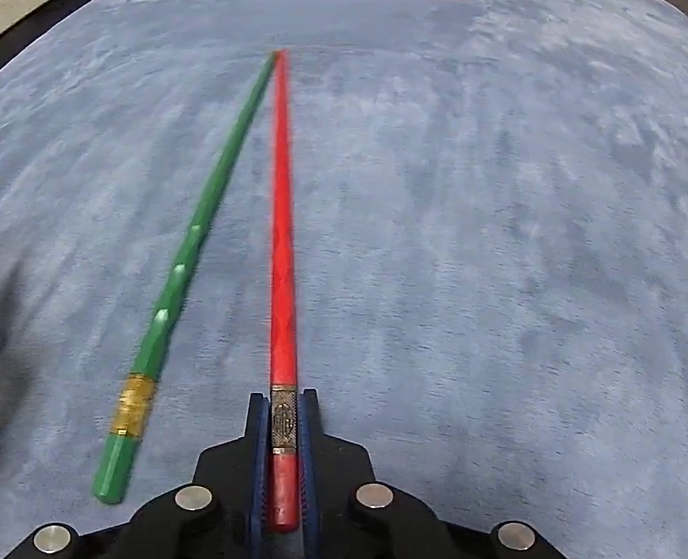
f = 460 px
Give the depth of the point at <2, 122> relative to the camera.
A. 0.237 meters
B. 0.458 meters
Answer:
A
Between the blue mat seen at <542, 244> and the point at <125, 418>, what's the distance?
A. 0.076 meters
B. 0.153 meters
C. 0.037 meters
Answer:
B
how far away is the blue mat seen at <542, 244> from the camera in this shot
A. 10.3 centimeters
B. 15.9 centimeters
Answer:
B
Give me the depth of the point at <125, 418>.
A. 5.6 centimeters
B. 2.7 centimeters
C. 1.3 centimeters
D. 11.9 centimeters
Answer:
D
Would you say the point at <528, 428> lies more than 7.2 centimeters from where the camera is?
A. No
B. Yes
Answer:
B
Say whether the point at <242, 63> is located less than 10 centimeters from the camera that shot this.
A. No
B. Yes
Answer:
A
